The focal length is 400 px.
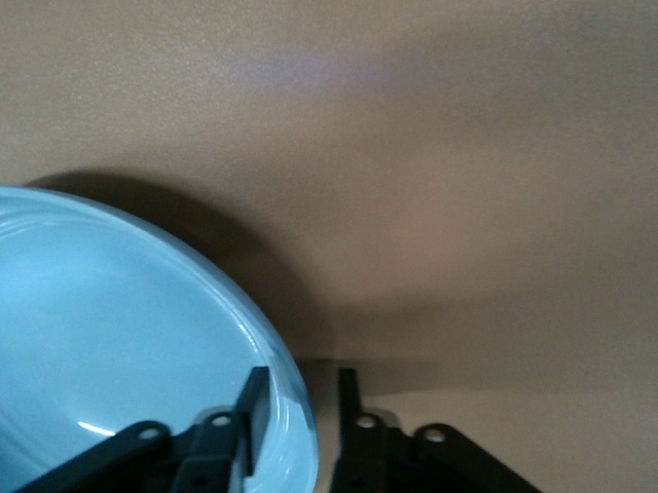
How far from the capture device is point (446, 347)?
0.15m

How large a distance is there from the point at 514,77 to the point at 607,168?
0.130ft

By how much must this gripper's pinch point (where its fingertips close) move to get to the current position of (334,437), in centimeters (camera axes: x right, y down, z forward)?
(1.2, 2.4, 1.2)

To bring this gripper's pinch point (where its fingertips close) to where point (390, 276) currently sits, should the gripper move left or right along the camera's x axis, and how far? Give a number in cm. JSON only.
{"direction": "right", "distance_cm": 3.2}

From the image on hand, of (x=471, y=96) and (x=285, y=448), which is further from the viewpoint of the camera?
(x=285, y=448)

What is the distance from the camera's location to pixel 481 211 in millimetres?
128

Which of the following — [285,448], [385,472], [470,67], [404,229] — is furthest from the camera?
[285,448]

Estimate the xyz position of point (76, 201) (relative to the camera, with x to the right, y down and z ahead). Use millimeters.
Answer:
(-76, -14, 117)

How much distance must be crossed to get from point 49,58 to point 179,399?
138mm

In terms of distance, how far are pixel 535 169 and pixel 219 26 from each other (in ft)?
0.34

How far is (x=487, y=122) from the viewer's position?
118mm

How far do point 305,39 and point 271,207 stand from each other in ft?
0.18

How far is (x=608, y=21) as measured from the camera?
10.4 cm

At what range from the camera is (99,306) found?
0.513 ft

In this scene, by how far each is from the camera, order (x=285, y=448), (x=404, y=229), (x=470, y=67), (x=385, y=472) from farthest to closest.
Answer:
(x=285, y=448), (x=404, y=229), (x=470, y=67), (x=385, y=472)

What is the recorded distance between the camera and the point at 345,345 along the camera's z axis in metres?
0.16

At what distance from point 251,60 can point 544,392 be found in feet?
0.52

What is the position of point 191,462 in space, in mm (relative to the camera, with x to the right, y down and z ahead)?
(-33, 51, 93)

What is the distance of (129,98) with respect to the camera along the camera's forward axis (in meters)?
0.13

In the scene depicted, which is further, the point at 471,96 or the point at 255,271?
the point at 255,271

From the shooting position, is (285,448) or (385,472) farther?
(285,448)

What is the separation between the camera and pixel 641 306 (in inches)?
5.24

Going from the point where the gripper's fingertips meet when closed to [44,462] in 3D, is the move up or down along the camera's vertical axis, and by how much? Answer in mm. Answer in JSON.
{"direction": "down", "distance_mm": 51}

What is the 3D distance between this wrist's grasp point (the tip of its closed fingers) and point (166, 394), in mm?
62

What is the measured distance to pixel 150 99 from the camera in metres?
0.13

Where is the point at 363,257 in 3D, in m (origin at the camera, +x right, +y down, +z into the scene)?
(0.011, 0.003, 0.141)

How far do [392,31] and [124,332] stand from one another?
0.483 ft
